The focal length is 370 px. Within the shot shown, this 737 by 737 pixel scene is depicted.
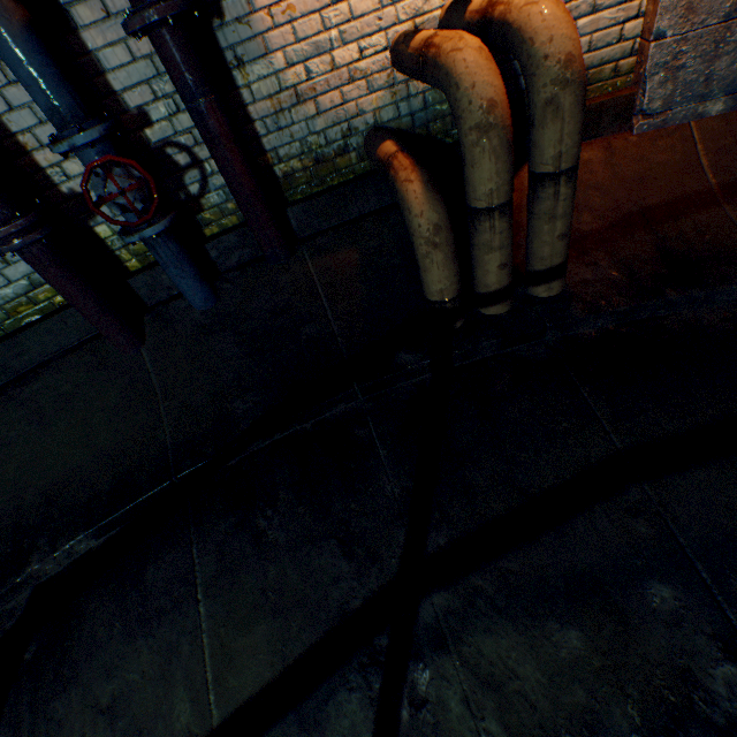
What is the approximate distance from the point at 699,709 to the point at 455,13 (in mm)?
3087

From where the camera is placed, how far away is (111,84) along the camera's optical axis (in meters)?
2.07

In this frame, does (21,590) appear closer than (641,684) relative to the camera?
No

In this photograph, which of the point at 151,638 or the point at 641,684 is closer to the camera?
the point at 641,684

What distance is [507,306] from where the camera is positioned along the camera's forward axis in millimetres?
2156

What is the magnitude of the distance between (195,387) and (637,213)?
3.05 metres

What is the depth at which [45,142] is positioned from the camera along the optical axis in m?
2.11

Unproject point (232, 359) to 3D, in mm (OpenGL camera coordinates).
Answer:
(-924, 59, -2496)

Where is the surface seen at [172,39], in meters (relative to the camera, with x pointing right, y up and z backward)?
(-0.96, 1.61, -1.80)

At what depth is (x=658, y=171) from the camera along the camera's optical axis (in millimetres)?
2389

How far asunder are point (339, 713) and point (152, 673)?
81 cm

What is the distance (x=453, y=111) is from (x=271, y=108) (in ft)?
4.48

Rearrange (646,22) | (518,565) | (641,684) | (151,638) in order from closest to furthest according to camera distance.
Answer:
(641,684)
(518,565)
(151,638)
(646,22)

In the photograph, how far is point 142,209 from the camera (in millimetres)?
2176

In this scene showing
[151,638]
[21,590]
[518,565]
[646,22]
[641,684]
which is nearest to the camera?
[641,684]

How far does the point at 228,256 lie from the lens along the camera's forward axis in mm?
2754

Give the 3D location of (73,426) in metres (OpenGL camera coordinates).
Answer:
(-1.93, -0.38, -2.40)

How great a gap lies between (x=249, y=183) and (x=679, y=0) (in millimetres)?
2607

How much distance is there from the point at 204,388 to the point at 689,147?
3491mm

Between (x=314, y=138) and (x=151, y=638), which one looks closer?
(x=151, y=638)

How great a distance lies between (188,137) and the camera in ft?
7.64

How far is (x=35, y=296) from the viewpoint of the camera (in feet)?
8.15

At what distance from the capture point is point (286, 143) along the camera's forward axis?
2.50 m
